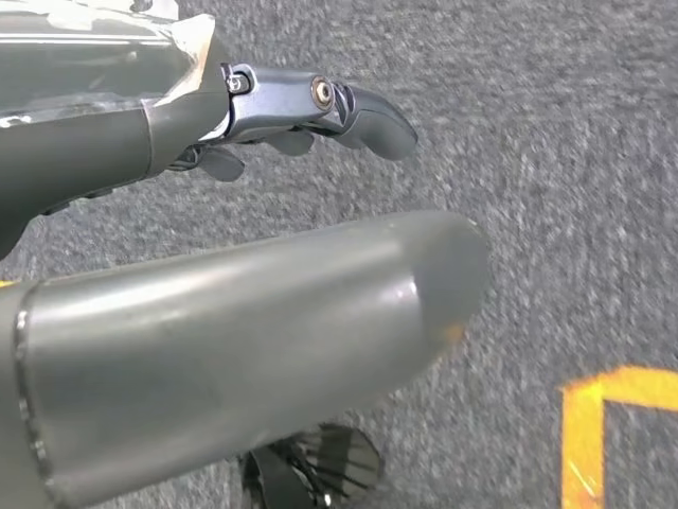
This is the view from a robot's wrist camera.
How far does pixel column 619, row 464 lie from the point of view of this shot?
I'd estimate 61.8 cm.
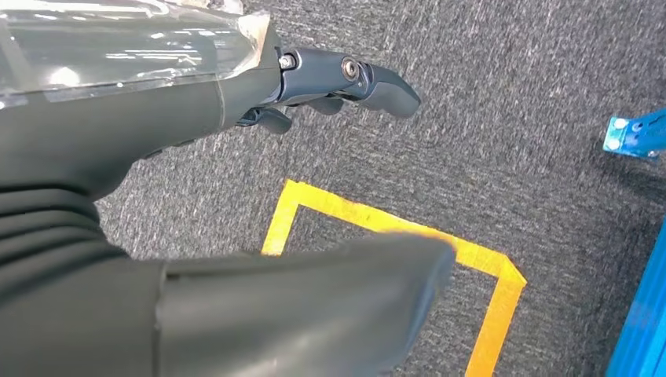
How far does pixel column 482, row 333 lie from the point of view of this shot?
I'd estimate 66.4 cm.
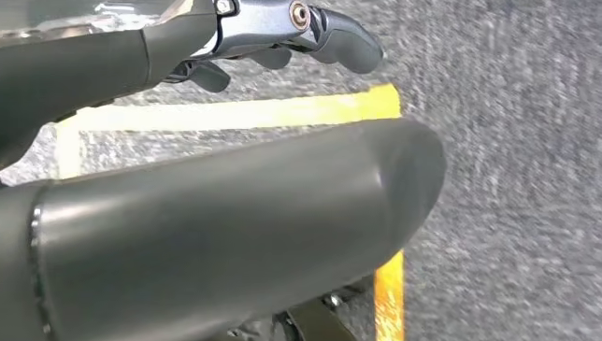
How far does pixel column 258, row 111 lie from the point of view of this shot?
I'd estimate 71.1 cm.
